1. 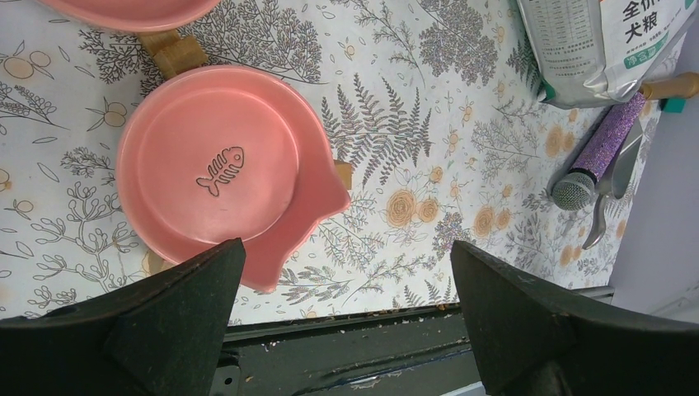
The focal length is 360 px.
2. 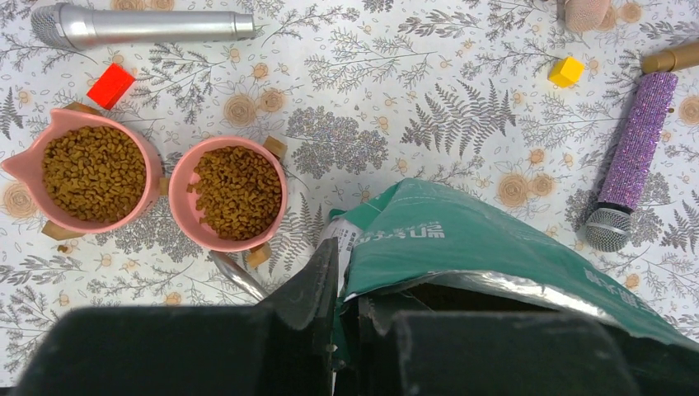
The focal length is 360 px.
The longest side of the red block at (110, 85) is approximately 51 millimeters.
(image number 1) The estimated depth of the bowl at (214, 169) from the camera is 232 millimeters.
